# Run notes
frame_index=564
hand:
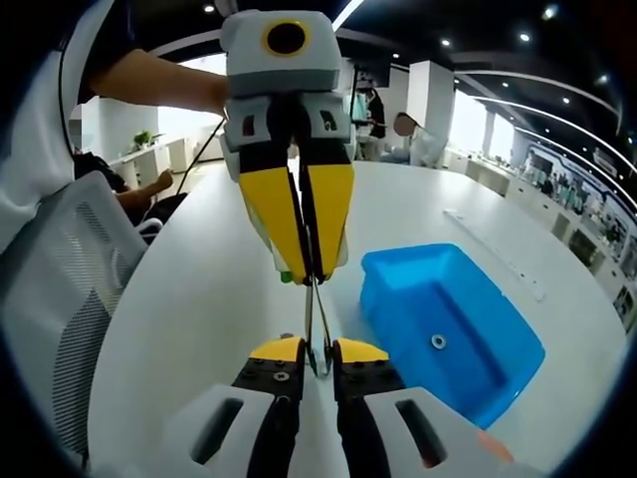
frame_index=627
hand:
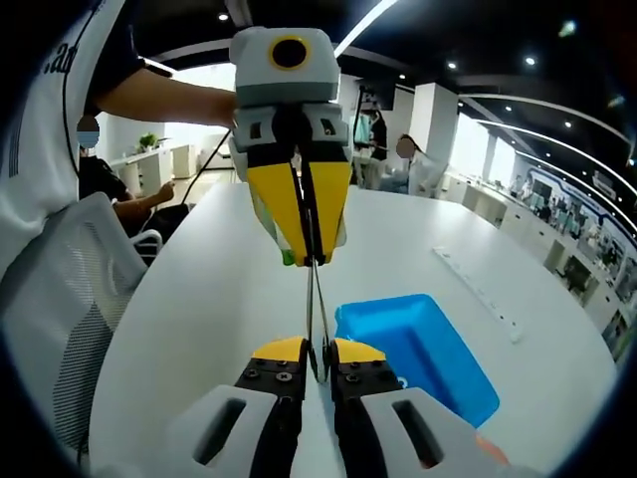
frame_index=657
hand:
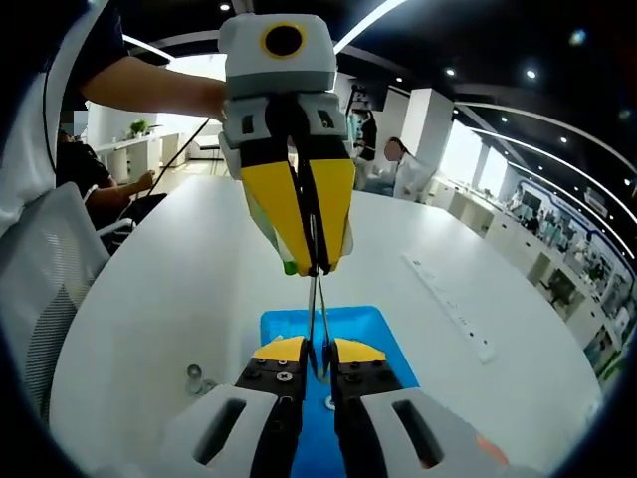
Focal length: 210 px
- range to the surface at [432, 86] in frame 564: 255.8 cm
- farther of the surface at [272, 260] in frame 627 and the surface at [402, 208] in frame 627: the surface at [402, 208] in frame 627
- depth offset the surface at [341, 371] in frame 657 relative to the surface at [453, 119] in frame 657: -333.5 cm
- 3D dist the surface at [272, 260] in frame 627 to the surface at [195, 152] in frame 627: 411.8 cm
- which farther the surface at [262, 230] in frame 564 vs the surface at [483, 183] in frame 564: the surface at [483, 183] in frame 564
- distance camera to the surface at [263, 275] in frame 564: 22.4 cm
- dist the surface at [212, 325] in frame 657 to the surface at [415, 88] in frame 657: 468.0 cm
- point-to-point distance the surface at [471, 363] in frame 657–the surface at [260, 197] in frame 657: 32.9 cm
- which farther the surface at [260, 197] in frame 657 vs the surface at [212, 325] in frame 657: the surface at [212, 325] in frame 657
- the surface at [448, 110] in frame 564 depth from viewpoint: 285.5 cm
